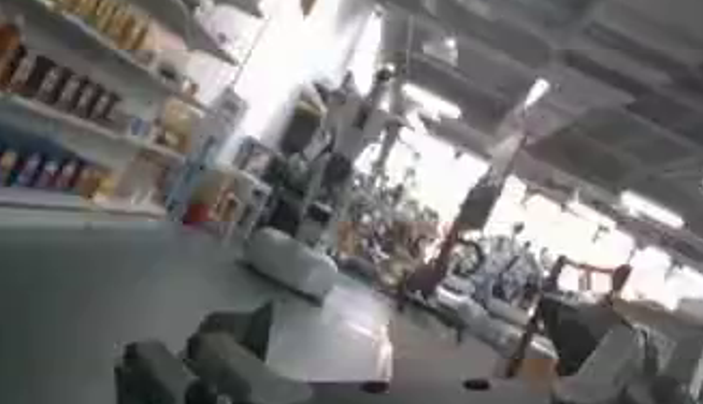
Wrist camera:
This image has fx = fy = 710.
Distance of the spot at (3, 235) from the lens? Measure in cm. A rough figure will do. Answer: approximately 264 cm
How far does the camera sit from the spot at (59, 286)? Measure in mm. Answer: approximately 2361 mm
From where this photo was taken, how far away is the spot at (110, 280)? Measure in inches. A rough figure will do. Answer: approximately 109 in
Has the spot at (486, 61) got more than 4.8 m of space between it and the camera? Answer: yes
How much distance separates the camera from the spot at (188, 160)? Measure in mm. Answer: approximately 5106 mm
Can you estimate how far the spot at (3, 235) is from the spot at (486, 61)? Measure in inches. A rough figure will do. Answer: approximately 305 in
